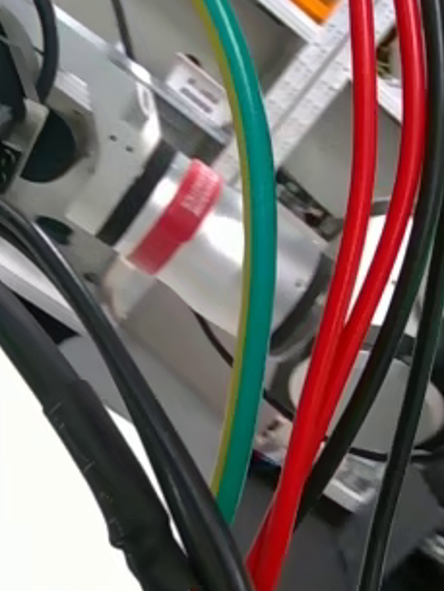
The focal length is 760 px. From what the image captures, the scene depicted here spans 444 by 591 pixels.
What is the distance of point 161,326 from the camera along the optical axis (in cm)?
188.3

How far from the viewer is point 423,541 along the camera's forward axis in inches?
102.63

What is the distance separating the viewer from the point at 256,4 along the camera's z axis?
251.5cm

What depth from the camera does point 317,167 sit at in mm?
2848

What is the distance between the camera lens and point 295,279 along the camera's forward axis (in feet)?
1.536

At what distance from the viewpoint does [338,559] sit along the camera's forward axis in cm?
276.7

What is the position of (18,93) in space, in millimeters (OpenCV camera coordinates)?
(-61, -60, 226)

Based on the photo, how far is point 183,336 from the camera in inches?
73.14

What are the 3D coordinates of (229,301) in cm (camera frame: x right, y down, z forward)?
(0.4, 0.4, 48.2)

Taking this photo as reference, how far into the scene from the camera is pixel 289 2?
2.303 metres

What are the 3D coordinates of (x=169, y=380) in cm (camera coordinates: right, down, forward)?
(-13.0, 21.2, 186.7)

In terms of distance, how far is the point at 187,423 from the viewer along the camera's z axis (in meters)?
1.774
